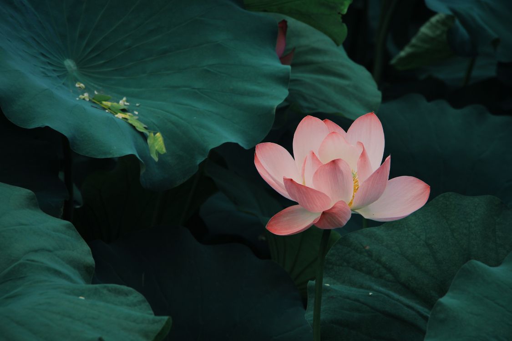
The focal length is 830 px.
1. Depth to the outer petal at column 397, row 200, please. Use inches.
39
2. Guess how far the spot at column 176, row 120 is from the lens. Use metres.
1.25
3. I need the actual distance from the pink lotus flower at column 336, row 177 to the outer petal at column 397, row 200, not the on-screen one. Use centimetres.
9
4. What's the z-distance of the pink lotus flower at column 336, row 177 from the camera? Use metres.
0.95
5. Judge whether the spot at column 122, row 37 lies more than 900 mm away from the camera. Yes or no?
Yes
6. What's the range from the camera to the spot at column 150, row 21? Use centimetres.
137
